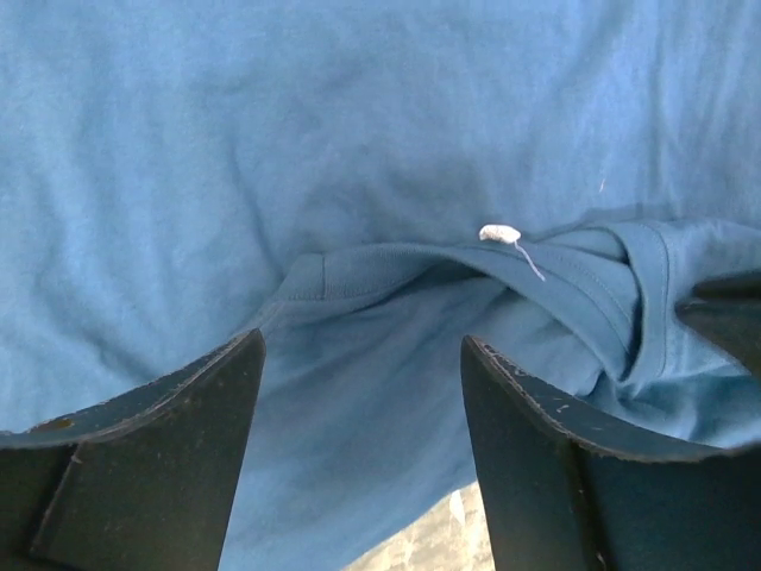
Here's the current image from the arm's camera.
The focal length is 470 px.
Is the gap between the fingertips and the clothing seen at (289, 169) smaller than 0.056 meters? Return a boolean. False
